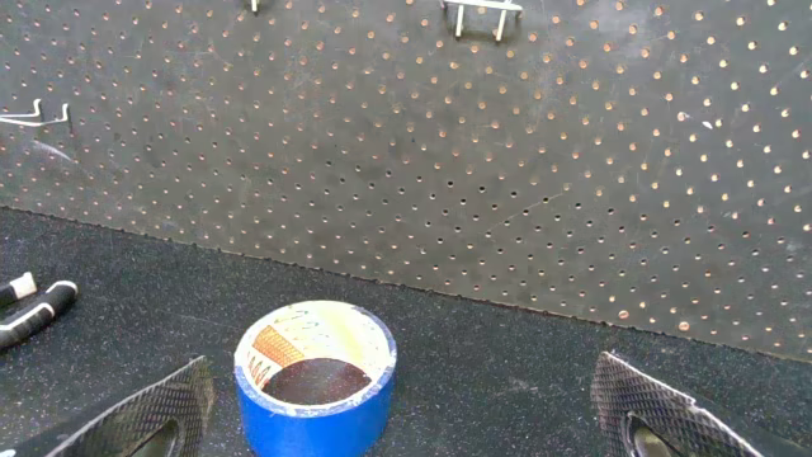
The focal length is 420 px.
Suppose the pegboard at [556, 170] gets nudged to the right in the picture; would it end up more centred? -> no
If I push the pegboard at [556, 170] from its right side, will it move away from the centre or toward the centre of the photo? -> toward the centre
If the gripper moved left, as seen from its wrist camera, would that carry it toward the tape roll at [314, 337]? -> yes
